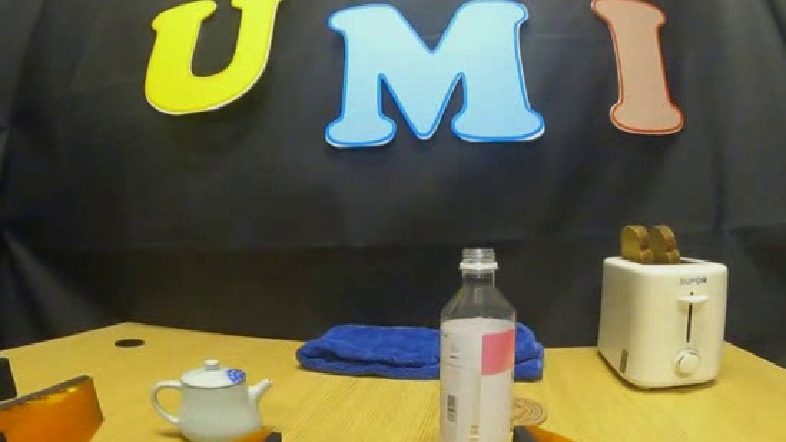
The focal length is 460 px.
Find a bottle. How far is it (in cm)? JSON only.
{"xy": [481, 313], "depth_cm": 32.6}
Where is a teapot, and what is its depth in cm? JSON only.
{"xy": [221, 399], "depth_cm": 34.7}
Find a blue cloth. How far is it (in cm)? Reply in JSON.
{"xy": [361, 349], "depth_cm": 60.0}
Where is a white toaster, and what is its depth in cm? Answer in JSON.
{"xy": [659, 296], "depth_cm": 44.2}
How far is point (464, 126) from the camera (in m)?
0.712
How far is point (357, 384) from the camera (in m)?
0.548
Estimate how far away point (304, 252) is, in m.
0.753
